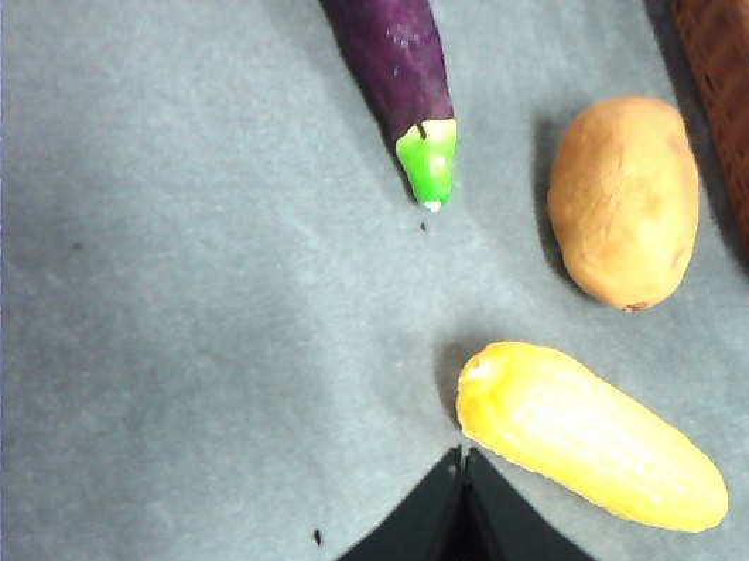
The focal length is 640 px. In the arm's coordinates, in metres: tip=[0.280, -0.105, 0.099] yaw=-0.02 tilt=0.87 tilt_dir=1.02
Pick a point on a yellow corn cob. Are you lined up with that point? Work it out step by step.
Yellow corn cob: pixel (529, 403)
Spot straight below the gripper: (320, 510)
Error right in the image ≈ 0.058 m
Error up in the image ≈ 0.034 m
Image right, in the arm's axes = (cos(yaw), sin(yaw)) = (cos(-0.02), sin(-0.02)) = (1.000, -0.020)
Image up, in the arm's axes = (-sin(yaw), cos(yaw)) = (0.020, 1.000)
Move = error right × image right + error up × image up = 0.058 × (1.000, -0.020) + 0.034 × (0.020, 1.000) = (0.059, 0.033) m
New position = tip + move = (0.280, -0.105) + (0.059, 0.033) = (0.339, -0.072) m
Length of the move = √(0.059² + 0.033²) = 0.068 m
Lined up (within 0.02 m)? 0.068 ≥ 0.02, so no
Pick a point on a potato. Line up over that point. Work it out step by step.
Potato: pixel (623, 205)
Spot straight below the gripper: (320, 510)
Error right in the image ≈ 0.099 m
Error up in the image ≈ 0.118 m
Image right, in the arm's axes = (cos(yaw), sin(yaw)) = (cos(-0.02), sin(-0.02)) = (1.000, -0.020)
Image up, in the arm's axes = (-sin(yaw), cos(yaw)) = (0.020, 1.000)
Move = error right × image right + error up × image up = 0.099 × (1.000, -0.020) + 0.118 × (0.020, 1.000) = (0.101, 0.116) m
New position = tip + move = (0.280, -0.105) + (0.101, 0.116) = (0.381, 0.011) m
Length of the move = √(0.101² + 0.116²) = 0.154 m
Lined up already (within 0.02 m)? 0.154 ≥ 0.02, so no
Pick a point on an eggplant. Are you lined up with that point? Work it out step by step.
Eggplant: pixel (387, 38)
Spot straight below the gripper: (320, 510)
Error right in the image ≈ 0.002 m
Error up in the image ≈ 0.165 m
Image right, in the arm's axes = (cos(yaw), sin(yaw)) = (cos(-0.02), sin(-0.02)) = (1.000, -0.020)
Image up, in the arm's axes = (-sin(yaw), cos(yaw)) = (0.020, 1.000)
Move = error right × image right + error up × image up = 0.002 × (1.000, -0.020) + 0.165 × (0.020, 1.000) = (0.005, 0.165) m
New position = tip + move = (0.280, -0.105) + (0.005, 0.165) = (0.285, 0.060) m
Length of the move = √(0.005² + 0.165²) = 0.165 m
Lined up (within 0.02 m)? 0.165 ≥ 0.02, so no
